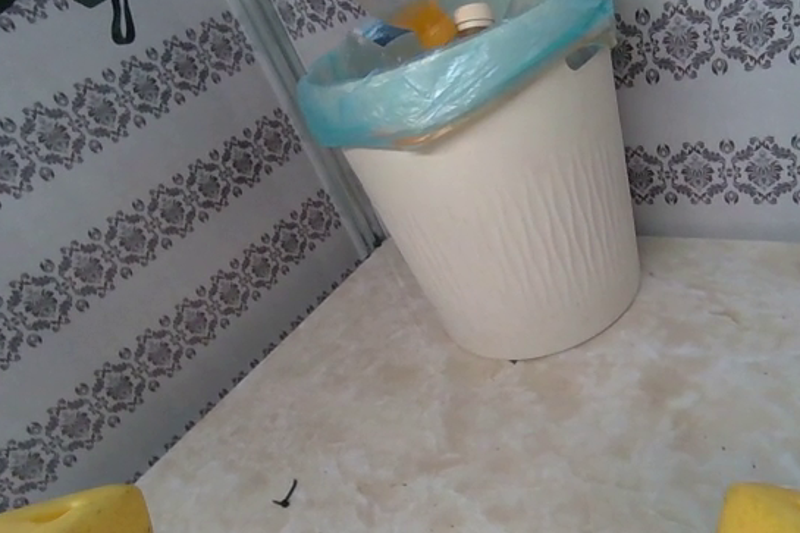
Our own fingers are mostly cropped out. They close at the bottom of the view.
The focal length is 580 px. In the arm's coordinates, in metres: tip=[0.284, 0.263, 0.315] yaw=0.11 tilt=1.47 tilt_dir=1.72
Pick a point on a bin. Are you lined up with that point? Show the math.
Bin: pixel (507, 215)
Spot straight below the gripper: below the picture
Gap right in the picture: about 0.017 m
Gap up in the picture: about 0.362 m
Picture right, in the arm's axes = (cos(yaw), sin(yaw)) = (cos(0.11), sin(0.11)) = (0.994, 0.110)
Picture up, in the arm's axes = (-sin(yaw), cos(yaw)) = (-0.110, 0.994)
Move = gap right * picture right + gap up * picture up = 0.017 * (0.994, 0.110) + 0.362 * (-0.110, 0.994) = (-0.023, 0.362) m
Target = tip + move = (0.284, 0.263) + (-0.023, 0.362) = (0.261, 0.625) m
Length of the move = sqrt((-0.023)^2 + 0.362^2) = 0.363 m
Lined up (within 0.02 m)? 0.363 >= 0.02, so no
